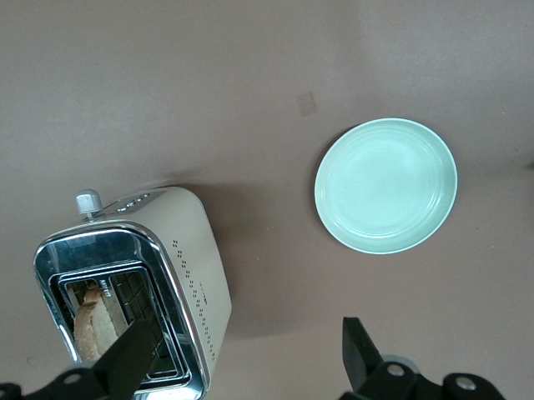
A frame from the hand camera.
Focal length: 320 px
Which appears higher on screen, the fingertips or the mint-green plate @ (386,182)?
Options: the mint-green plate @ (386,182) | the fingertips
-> the mint-green plate @ (386,182)
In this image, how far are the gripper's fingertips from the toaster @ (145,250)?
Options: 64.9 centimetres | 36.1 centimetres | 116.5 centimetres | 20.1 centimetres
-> 20.1 centimetres
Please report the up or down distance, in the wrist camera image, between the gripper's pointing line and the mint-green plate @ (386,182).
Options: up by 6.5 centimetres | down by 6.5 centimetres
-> up by 6.5 centimetres
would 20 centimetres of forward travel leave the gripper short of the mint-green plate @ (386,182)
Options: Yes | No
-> Yes
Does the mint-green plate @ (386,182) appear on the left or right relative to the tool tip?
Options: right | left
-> right
